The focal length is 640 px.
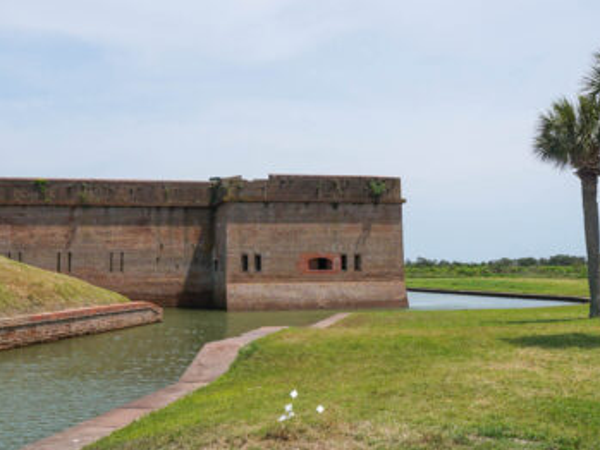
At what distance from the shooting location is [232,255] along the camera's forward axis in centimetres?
3352

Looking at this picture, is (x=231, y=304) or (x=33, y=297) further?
(x=231, y=304)

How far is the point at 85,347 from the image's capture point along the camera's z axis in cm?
1958

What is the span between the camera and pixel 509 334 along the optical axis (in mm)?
15479

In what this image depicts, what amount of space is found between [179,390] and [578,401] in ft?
21.1

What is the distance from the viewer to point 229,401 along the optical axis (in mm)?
9440

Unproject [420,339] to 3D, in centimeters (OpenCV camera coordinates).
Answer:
(273, 260, 1476)

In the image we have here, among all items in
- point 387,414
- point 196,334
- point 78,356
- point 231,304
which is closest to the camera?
point 387,414

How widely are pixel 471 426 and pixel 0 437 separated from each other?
6.50 metres

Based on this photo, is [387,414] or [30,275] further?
[30,275]

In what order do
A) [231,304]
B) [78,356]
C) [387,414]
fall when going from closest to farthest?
[387,414]
[78,356]
[231,304]

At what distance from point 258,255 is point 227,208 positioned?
2939 millimetres

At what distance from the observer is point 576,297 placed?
1268 inches

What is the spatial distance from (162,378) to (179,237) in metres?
22.6

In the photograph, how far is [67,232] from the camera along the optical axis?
3492 centimetres

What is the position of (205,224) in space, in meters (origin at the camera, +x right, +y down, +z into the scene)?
(-5.36, -0.05, 36.39)

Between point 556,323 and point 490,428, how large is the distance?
1283 centimetres

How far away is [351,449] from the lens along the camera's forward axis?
643cm

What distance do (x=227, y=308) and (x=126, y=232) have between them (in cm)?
748

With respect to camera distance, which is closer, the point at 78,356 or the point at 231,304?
the point at 78,356

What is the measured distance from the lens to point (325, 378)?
35.0 feet

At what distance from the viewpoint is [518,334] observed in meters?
15.5

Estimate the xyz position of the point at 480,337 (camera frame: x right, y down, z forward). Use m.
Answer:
(4.10, 2.55, 14.74)
